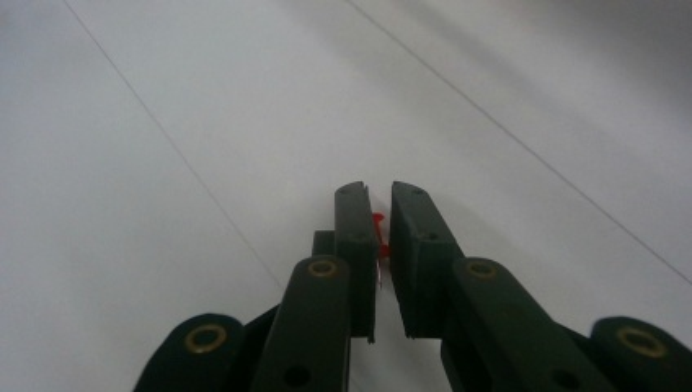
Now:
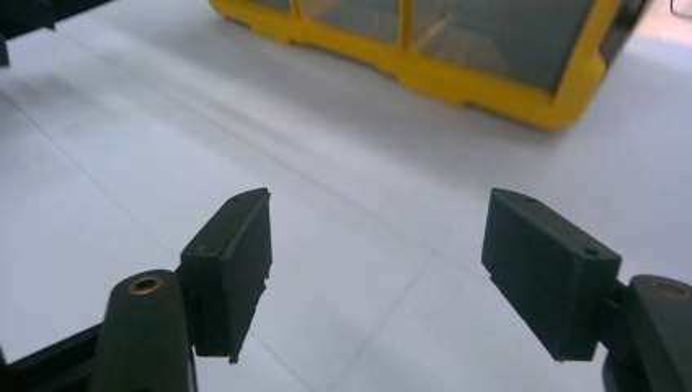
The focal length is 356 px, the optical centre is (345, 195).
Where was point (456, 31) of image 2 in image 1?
out of view
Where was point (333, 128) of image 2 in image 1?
[589, 47]
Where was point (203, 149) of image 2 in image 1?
[325, 53]
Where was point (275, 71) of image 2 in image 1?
out of view
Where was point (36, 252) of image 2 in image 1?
[50, 227]
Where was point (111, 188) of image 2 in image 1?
[164, 113]
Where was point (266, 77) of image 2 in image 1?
out of view
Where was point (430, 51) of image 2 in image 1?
out of view
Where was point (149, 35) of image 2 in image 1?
out of view
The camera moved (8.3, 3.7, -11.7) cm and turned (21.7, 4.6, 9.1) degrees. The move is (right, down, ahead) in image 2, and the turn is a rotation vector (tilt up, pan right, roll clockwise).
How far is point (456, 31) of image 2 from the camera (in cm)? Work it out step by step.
Match in image 1: out of view, so can't triangulate
Estimated depth ≈ 24.8 cm
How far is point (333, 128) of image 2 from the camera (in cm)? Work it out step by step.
Match in image 1: (589, 47)
Lens distortion: small
Without the rotation = (589, 47) rotated by (-21.7, -4.6, -9.1) degrees = (517, 163)
Disparity in x = 517 - 333 = 184 px
Pixels from centre = 517 - 345 = 172 px
Depth = (focal length * move right - pixels from centre * move ahead) / disparity = (356 * 8.3 - 172 * (-11.7)) / 184 = (2954.8 - (-2012.4)) / 184 = 4967.2 / 184 = 27.0 cm
